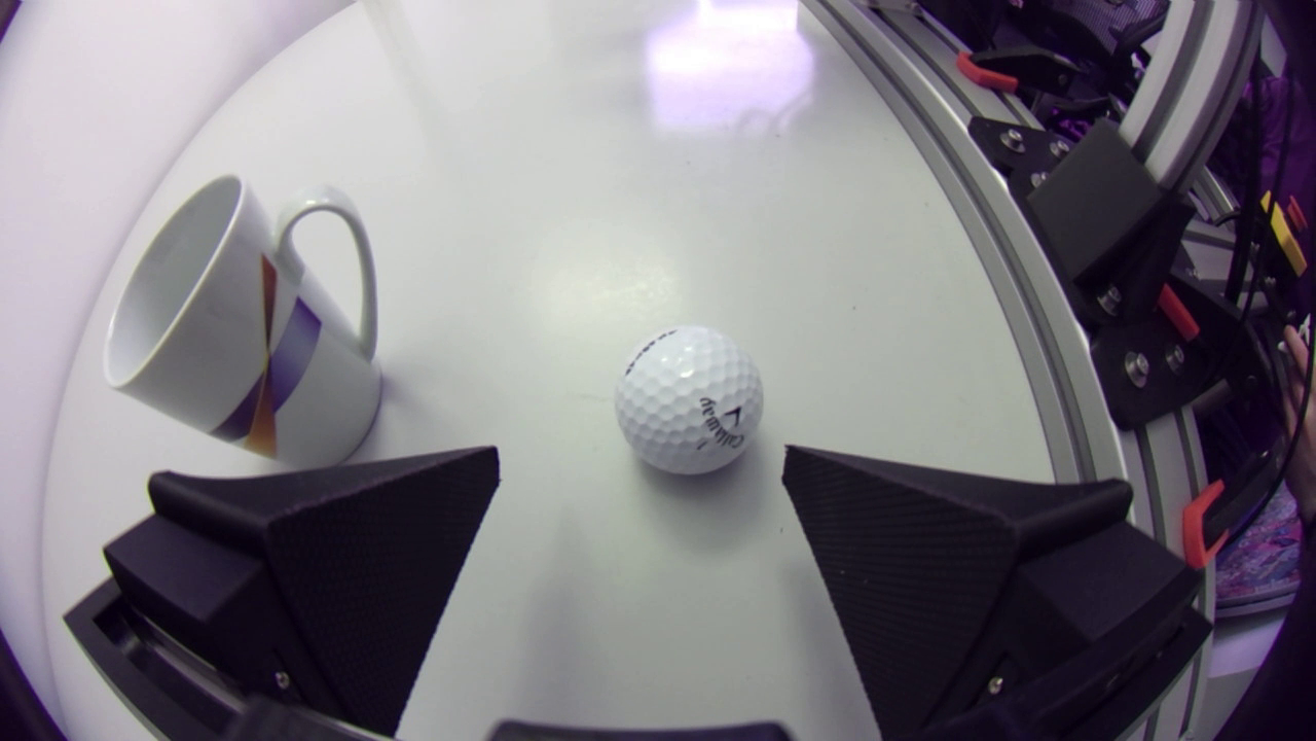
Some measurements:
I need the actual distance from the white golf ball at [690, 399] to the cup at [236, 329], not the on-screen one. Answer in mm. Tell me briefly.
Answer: roughly 126 millimeters
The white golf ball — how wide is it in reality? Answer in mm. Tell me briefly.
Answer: 40 millimeters
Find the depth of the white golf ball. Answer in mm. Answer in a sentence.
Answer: It's 116 millimeters away.
